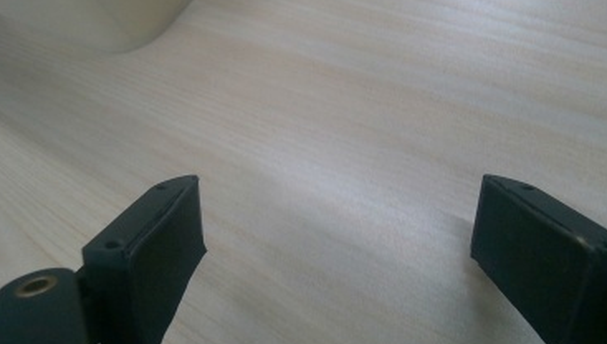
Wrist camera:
Operator: Who is nearer to the camera, the spot at <103, 333> or the spot at <10, 219>? Answer in a sentence.
Robot: The spot at <103, 333> is closer.
Operator: Is the spot at <584, 12> or the spot at <108, 78> the nearer one? Answer in a sentence.
Robot: That would be the spot at <584, 12>.
Operator: Estimate how far the spot at <475, 57> lies from the spot at <394, 313> in the physical scene. (in cm) Tell me briefly.
Robot: roughly 10.0 centimetres
Operator: Please determine whether the spot at <394, 313> is closer to the camera than the spot at <475, 57>. Answer yes or no.
Robot: Yes
Operator: Between the spot at <103, 333> and the spot at <492, 338>, how far is it? (in cm) Answer in a sentence.
Robot: My estimate is 9.7 centimetres.
Operator: The spot at <584, 12> from the spot at <10, 219>, distance? (in cm) Tell me briefly.
Robot: About 24.7 centimetres.
Operator: What's the distance to the spot at <492, 338> from the camera position? (in cm) Tell me briefly.
Robot: About 9.9 centimetres.
